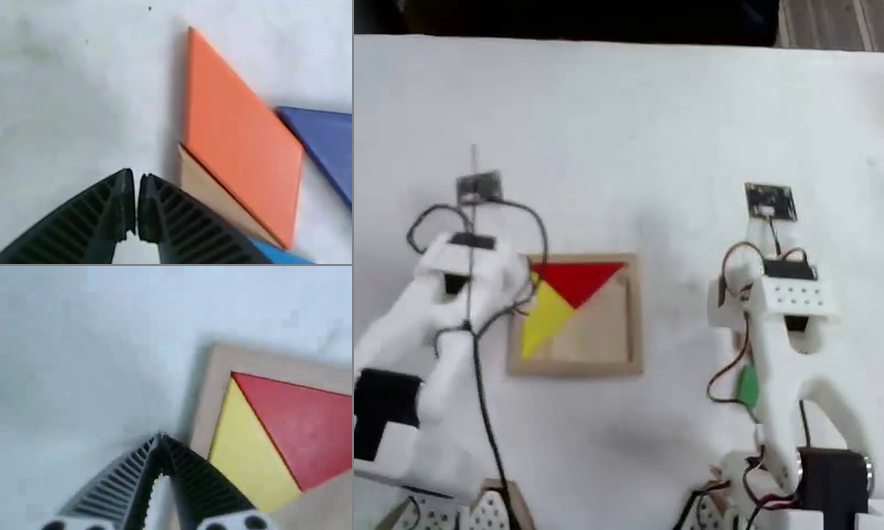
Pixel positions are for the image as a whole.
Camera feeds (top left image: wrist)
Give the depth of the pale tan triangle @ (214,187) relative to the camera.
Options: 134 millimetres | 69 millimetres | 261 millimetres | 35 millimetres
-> 134 millimetres
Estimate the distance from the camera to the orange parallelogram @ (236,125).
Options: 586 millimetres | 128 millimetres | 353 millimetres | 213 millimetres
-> 128 millimetres
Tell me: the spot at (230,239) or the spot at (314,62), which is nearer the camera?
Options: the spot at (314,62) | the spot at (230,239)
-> the spot at (230,239)
